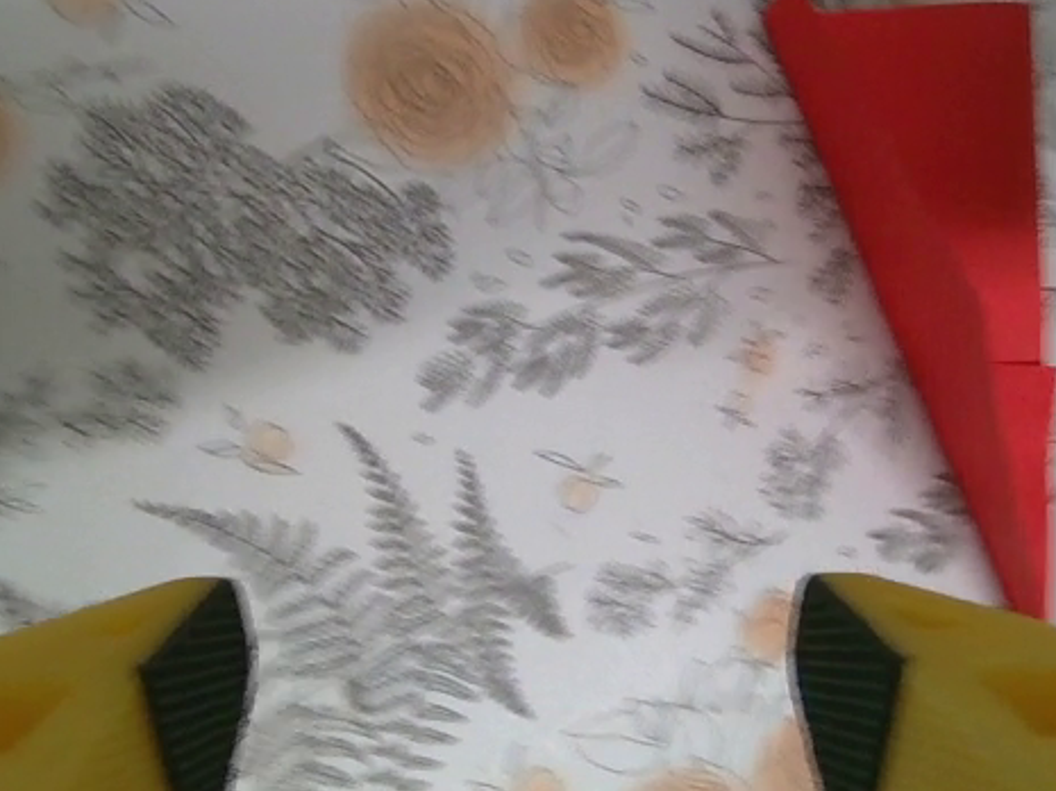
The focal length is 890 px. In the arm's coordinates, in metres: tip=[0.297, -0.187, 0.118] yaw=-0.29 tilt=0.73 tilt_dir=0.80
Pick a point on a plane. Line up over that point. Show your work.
Plane: at (939, 180)
Spot straight below the gripper: (329, 537)
Gap right in the image ≈ 0.173 m
Gap up in the image ≈ 0.093 m
Image right, in the arm's axes = (cos(yaw), sin(yaw)) = (cos(-0.29), sin(-0.29)) = (0.958, -0.286)
Image up, in the arm's axes = (-sin(yaw), cos(yaw)) = (0.286, 0.958)
Move = gap right * image right + gap up * image up = 0.173 * (0.958, -0.286) + 0.093 * (0.286, 0.958) = (0.192, 0.040) m
New position = tip + move = (0.297, -0.187) + (0.192, 0.040) = (0.489, -0.147) m
Length of the move = sqrt(0.192^2 + 0.040^2) = 0.196 m
Lined up before moving (within 0.02 m)? 0.196 >= 0.02, so no
